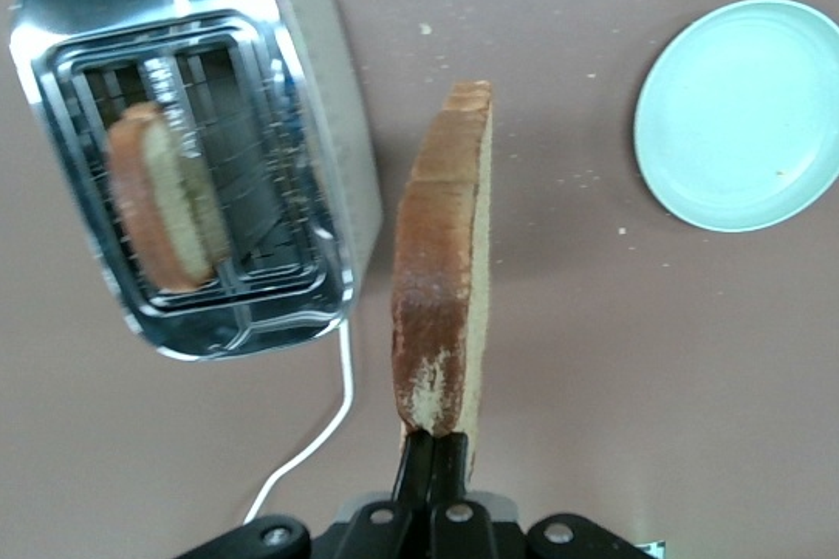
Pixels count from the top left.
Which is safer from a crop that removes the top part of the photo, the toaster at (214, 31) or the bread at (166, 205)?
Answer: The bread.
Would the gripper need to open less wide for the blue plate at (751, 107) than for the bread at (166, 205)?
Answer: No.
Is it a mistake to try to cover the blue plate at (751, 107) with a cloth cut exactly to the outline of the bread at (166, 205)?
Answer: Yes.
If a printed copy of the photo were rotated by 180 degrees once, where would the toaster at (214, 31) be, right or left?
Answer: Right.
